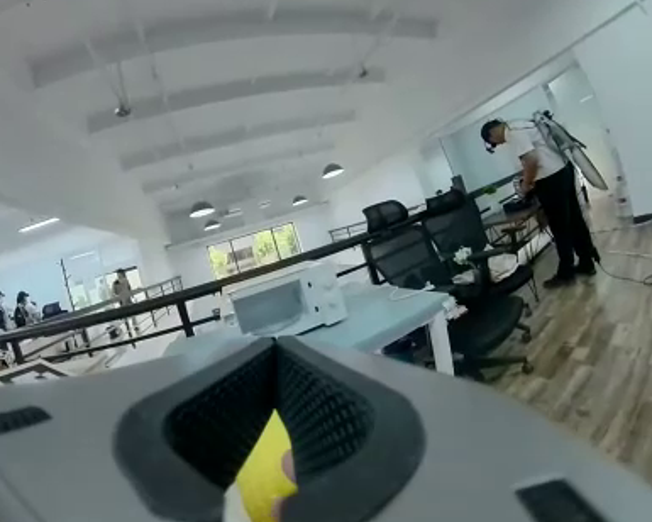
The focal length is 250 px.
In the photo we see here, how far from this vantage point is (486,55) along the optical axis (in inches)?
111.62

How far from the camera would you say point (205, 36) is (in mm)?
1897

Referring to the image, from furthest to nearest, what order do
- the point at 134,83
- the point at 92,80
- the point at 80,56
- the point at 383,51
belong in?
the point at 383,51
the point at 134,83
the point at 92,80
the point at 80,56

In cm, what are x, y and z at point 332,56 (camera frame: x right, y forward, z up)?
(23.5, 334.5, 323.9)

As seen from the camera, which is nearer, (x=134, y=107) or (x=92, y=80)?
(x=92, y=80)

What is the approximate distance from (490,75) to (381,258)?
3.769m

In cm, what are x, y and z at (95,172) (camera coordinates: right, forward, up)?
(-372.9, 295.9, 132.7)

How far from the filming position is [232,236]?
5947 millimetres

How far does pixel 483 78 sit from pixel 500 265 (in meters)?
3.405

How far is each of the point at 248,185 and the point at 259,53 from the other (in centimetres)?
366.3

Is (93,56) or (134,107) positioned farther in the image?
(134,107)

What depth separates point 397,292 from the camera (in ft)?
4.060

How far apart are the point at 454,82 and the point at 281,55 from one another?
290.5 centimetres

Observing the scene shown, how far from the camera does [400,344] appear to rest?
5.586 ft

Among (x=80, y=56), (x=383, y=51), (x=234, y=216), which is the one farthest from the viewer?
(x=234, y=216)

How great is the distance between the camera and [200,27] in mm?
1832

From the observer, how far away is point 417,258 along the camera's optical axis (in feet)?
5.505

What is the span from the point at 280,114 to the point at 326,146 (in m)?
1.877

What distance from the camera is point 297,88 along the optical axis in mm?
3699

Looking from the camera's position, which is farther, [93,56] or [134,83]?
[134,83]

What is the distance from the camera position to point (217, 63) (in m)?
2.613

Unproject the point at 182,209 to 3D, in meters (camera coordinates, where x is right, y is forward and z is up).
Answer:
(-3.565, 5.615, 1.210)

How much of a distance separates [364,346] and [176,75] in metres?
3.847
